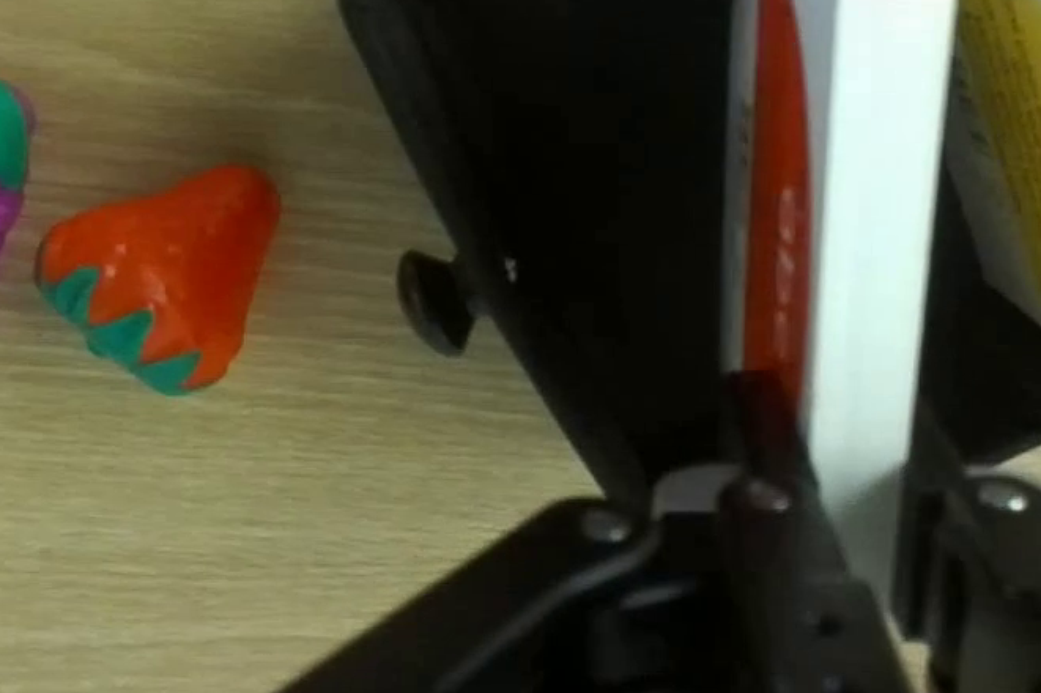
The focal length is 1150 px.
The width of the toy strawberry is 0.042 metres.
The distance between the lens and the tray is 0.263 metres.
